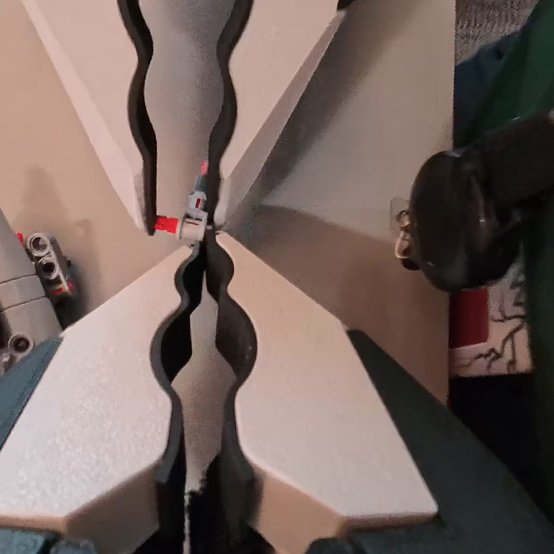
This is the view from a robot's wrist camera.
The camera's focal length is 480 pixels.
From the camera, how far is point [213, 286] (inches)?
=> 4.9in
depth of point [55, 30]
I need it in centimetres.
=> 9.7cm
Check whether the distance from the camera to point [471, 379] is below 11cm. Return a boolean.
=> false
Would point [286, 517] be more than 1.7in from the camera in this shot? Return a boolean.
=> true
